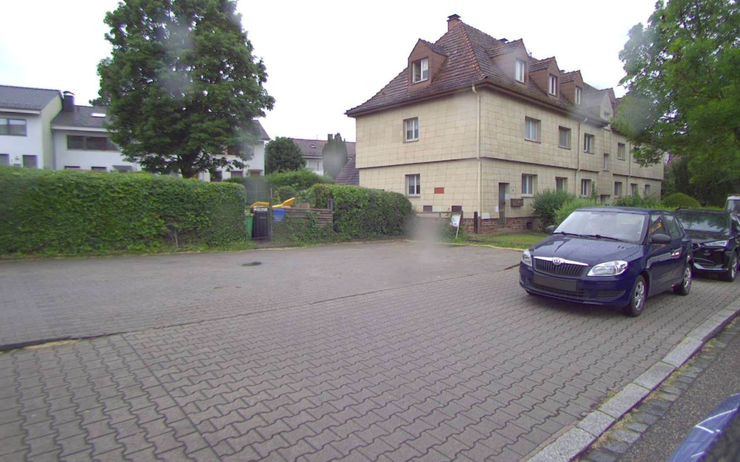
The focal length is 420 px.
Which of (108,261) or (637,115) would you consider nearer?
(108,261)

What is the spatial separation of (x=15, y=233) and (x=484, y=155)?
15.5 meters

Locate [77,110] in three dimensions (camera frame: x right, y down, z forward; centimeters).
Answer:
(-2811, -1120, 4024)

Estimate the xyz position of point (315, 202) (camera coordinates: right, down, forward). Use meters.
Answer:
(-2.15, -1.10, 16.74)

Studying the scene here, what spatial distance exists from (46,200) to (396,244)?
10.3 metres

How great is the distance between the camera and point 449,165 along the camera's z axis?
19.1m

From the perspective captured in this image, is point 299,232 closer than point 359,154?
Yes

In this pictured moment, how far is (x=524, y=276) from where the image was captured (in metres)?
6.52

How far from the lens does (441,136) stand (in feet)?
62.7

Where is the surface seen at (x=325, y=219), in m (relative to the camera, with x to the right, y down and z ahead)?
(-1.64, -0.43, 15.54)

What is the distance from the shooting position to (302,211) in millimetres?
14832

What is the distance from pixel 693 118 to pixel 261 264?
1280 centimetres

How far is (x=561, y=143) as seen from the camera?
22.9 metres

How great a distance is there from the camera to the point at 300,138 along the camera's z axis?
203ft

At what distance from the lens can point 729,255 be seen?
8876mm

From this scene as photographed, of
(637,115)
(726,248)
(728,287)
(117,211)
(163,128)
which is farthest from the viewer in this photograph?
(163,128)

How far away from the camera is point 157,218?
11.9m

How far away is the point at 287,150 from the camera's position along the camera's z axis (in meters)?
52.0

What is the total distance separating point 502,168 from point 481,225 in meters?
2.87

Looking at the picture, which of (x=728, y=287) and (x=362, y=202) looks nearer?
(x=728, y=287)

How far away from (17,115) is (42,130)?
6.02 feet

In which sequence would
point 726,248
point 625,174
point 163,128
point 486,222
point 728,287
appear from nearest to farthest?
point 728,287 → point 726,248 → point 486,222 → point 163,128 → point 625,174

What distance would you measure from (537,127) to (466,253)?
37.7 ft
